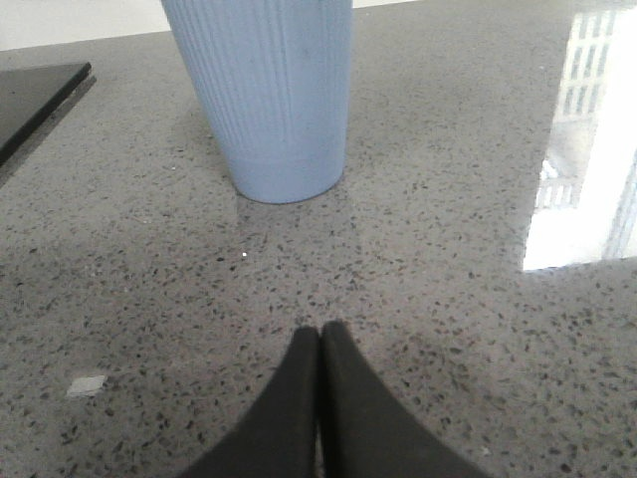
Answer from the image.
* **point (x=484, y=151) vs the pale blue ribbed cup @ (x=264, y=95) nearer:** The pale blue ribbed cup @ (x=264, y=95).
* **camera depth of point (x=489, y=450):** 13 cm.
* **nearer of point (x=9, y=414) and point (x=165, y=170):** Point (x=9, y=414).
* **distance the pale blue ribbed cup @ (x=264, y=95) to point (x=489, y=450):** 14 cm.
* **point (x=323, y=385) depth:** 9 cm.
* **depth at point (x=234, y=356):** 16 cm.
